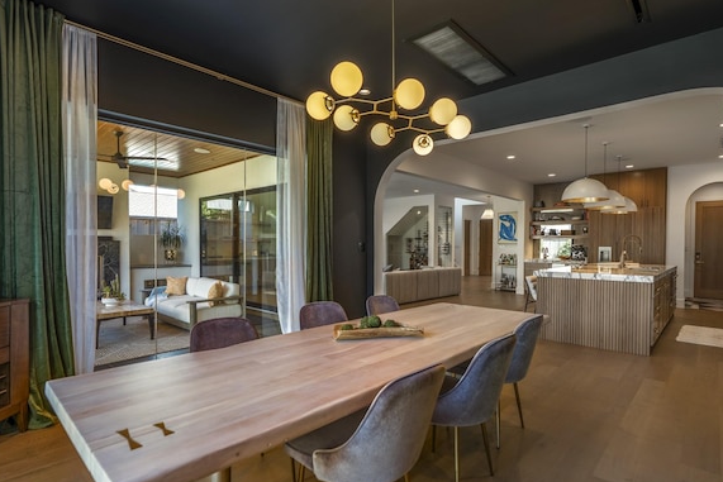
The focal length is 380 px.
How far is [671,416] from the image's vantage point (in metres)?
2.76

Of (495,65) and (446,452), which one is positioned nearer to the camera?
(446,452)

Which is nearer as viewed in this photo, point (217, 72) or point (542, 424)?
point (542, 424)

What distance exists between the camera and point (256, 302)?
4664 millimetres

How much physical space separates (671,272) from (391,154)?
15.9 ft

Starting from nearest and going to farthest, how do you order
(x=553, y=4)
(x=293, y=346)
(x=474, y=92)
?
(x=293, y=346), (x=553, y=4), (x=474, y=92)

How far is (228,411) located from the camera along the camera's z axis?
1.25 m

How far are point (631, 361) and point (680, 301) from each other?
16.2ft

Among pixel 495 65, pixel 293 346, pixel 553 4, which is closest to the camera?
pixel 293 346

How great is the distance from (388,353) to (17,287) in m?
2.60

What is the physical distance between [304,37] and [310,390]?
9.07 ft

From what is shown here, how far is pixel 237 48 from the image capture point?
3292 millimetres

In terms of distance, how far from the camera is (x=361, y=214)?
5409 millimetres

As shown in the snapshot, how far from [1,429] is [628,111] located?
21.5ft

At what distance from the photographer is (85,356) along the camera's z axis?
2972mm

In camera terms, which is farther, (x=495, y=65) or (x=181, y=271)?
(x=181, y=271)

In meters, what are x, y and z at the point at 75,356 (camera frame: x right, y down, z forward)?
(-2.16, 0.87, 2.93)

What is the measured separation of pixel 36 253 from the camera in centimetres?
271

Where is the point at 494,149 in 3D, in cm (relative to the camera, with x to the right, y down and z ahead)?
(228, -156, 647)

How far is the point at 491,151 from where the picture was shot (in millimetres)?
6563

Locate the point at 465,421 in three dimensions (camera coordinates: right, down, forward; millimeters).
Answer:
(495, 862, 1796)

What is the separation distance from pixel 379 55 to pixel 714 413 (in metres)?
3.90

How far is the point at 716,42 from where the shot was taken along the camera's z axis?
9.45 feet
